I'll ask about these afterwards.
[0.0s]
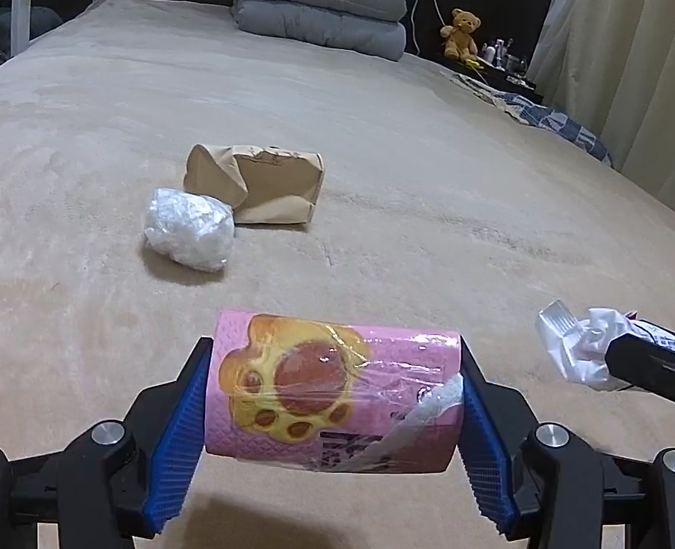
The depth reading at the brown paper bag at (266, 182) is thirty-one centimetres.
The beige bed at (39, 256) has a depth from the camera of twenty-three centimetres.
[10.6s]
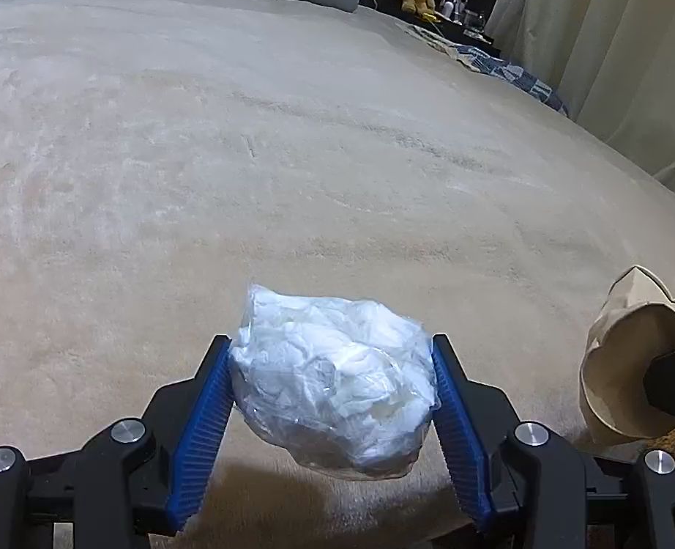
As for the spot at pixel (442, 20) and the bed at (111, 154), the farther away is the spot at pixel (442, 20).
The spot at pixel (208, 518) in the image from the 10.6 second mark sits fifteen centimetres from the camera.
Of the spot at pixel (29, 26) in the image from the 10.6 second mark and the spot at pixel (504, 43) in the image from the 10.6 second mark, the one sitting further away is the spot at pixel (504, 43) in the image from the 10.6 second mark.
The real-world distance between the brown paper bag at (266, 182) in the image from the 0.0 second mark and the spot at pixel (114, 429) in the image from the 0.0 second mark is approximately twenty-five centimetres.
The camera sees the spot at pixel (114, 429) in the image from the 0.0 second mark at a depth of eight centimetres.
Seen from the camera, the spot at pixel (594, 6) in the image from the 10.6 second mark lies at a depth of one hundred forty-two centimetres.
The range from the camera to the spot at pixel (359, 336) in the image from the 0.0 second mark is eleven centimetres.
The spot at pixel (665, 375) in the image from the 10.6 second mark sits eleven centimetres from the camera.
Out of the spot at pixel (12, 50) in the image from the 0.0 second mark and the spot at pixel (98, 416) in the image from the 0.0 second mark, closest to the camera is the spot at pixel (98, 416) in the image from the 0.0 second mark.
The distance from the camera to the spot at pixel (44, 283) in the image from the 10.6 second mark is eighteen centimetres.
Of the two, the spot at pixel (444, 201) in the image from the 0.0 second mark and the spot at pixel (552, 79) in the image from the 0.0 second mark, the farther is the spot at pixel (552, 79) in the image from the 0.0 second mark.
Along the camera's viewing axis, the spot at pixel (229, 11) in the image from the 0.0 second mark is one hundred fifty-three centimetres out.
